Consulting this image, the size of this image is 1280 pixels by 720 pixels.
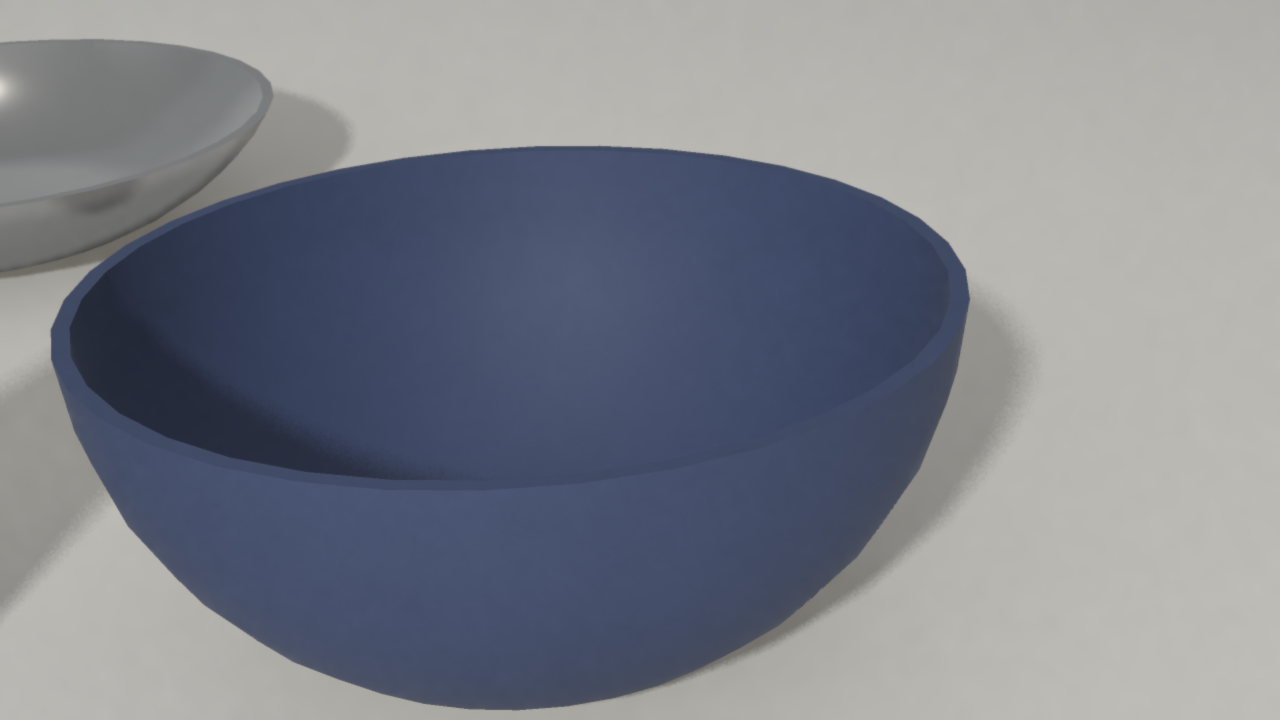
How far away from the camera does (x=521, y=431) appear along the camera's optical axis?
416 mm

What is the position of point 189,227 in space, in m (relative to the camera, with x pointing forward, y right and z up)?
(0.388, -0.083, 0.024)

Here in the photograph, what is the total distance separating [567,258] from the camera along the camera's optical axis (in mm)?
423

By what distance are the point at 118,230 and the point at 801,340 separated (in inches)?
8.22

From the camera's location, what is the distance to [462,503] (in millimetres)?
285

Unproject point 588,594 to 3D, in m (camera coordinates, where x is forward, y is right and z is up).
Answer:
(0.296, -0.007, -0.033)

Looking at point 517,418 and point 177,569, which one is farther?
point 517,418

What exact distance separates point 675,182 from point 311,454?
0.290 feet

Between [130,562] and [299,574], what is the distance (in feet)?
0.359

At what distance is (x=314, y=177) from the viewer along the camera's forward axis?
1.341ft

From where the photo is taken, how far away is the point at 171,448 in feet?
0.981

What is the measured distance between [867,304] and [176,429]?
0.127 meters

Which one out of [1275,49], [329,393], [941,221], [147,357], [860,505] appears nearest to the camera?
[860,505]

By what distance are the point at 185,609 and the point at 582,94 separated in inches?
12.79

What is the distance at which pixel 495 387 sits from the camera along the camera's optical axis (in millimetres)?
419

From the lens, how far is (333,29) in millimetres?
759

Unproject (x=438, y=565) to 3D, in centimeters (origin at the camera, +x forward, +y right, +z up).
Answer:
(29.1, -2.8, -2.8)

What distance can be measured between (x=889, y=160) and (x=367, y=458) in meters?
0.242

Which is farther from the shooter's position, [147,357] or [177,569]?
[147,357]

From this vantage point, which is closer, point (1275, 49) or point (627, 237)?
point (627, 237)

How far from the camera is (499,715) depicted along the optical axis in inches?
13.57

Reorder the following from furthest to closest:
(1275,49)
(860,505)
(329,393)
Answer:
(1275,49)
(329,393)
(860,505)

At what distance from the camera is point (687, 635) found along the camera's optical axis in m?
0.312
